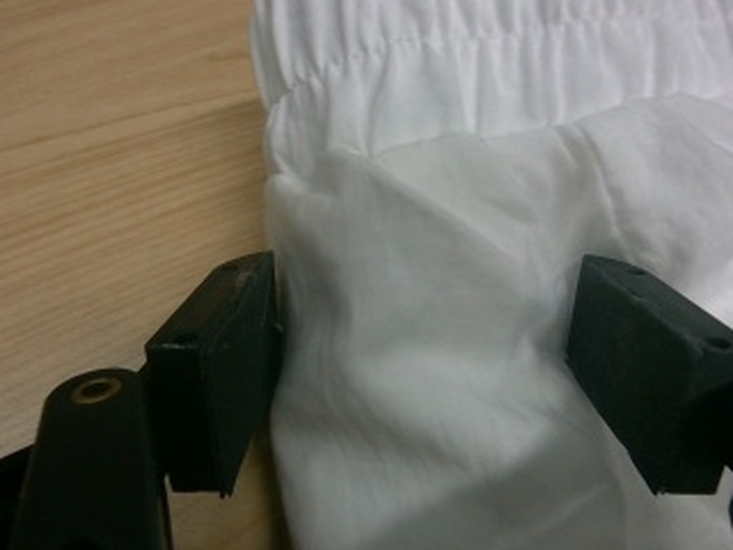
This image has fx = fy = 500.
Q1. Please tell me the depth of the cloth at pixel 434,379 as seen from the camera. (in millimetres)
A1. 86 millimetres.

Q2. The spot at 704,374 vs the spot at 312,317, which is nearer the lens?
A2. The spot at 704,374.

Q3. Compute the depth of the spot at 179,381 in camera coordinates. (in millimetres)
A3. 67 millimetres.

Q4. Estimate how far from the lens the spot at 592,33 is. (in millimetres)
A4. 123 millimetres.

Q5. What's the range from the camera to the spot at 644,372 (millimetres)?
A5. 73 millimetres.

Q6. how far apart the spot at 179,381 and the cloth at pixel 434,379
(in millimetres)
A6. 41 millimetres.

